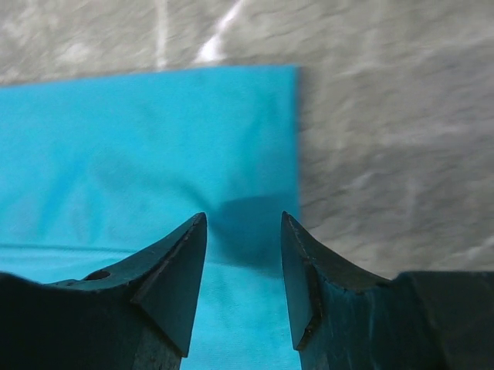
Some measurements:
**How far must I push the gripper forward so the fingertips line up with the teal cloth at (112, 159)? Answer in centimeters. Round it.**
4 cm

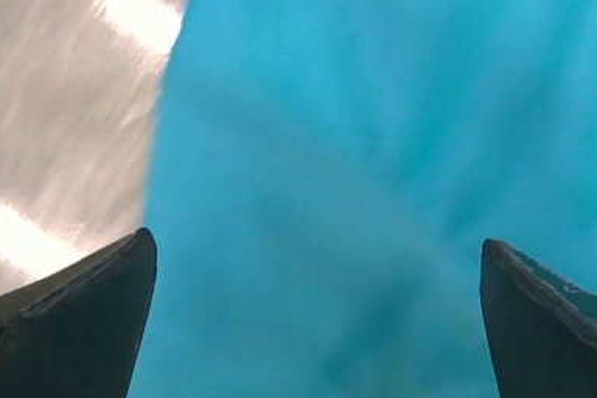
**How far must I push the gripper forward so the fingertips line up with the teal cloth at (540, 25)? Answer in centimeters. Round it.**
13 cm

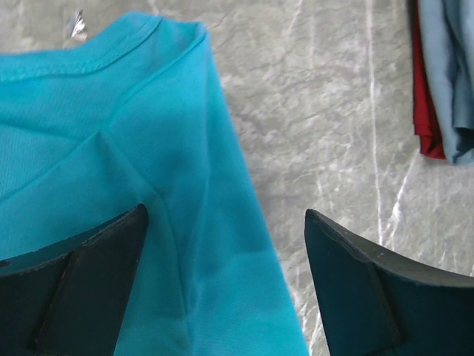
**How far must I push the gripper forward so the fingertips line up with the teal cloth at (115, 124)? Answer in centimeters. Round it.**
4 cm

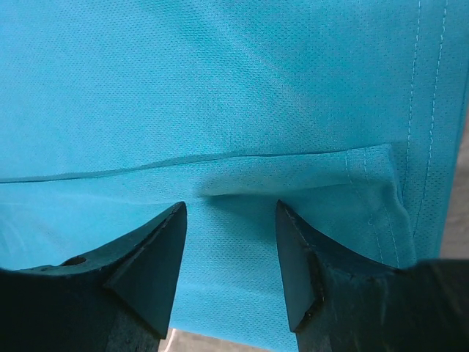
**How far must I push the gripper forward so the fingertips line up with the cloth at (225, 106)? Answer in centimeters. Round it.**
3 cm

